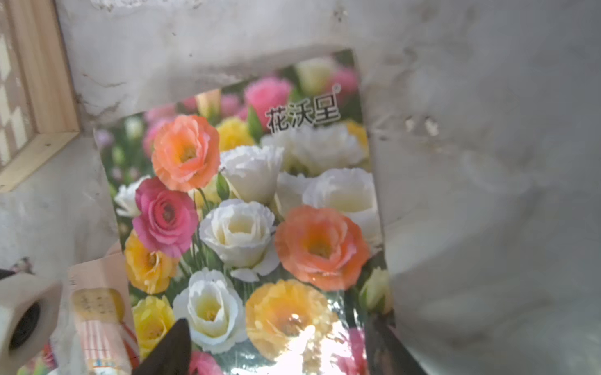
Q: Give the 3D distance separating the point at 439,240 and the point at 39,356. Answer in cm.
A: About 47.4 cm
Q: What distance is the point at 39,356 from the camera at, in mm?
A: About 326 mm
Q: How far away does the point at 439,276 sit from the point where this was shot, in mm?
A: About 91 mm
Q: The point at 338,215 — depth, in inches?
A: About 3.8 in
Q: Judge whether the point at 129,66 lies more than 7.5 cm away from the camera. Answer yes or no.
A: Yes
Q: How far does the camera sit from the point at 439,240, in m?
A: About 0.089 m
